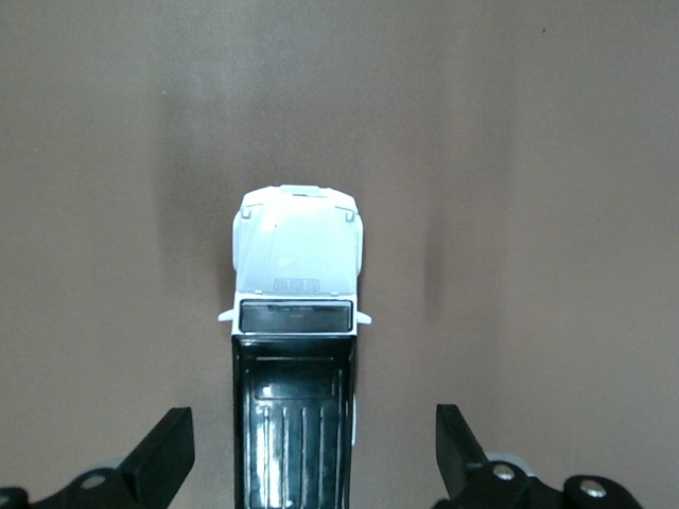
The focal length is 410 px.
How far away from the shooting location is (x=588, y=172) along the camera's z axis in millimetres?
191

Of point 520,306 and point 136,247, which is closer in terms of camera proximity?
point 136,247

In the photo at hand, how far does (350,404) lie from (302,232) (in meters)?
0.066

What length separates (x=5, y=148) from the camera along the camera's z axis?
16.8 centimetres

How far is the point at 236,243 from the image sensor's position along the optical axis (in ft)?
0.524

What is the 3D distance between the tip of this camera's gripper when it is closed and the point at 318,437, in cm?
1.7

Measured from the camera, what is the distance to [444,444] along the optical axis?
0.447 ft

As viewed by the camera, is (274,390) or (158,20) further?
(158,20)

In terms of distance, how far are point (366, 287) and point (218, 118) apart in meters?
0.099

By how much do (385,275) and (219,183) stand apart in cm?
8.5

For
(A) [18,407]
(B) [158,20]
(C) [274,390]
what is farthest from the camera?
(A) [18,407]

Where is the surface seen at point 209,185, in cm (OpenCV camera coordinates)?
(-5.8, -3.2, 17.8)

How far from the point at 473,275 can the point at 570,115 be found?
8.5 cm

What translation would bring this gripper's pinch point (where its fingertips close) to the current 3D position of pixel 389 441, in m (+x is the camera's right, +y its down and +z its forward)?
(0.034, 0.029, 0.040)

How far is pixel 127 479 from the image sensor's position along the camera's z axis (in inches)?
4.39

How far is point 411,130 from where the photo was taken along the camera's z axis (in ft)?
0.595

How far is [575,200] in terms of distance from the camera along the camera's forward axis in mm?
193

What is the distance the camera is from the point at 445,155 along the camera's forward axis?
184 millimetres

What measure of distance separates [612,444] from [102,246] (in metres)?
0.271

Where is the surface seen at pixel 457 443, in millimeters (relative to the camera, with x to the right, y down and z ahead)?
(34, 54, 120)

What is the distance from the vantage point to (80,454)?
192 mm

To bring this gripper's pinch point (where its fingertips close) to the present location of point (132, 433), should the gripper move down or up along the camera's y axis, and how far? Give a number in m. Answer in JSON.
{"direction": "down", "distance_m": 0.020}

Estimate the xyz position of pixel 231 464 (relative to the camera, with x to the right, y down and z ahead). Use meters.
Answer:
(-0.054, 0.100, 0.199)

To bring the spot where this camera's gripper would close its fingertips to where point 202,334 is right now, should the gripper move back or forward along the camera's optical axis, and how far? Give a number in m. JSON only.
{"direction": "forward", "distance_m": 0.024}

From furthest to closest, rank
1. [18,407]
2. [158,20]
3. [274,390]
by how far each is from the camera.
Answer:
1. [18,407]
2. [158,20]
3. [274,390]

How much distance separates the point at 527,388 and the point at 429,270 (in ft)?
0.267
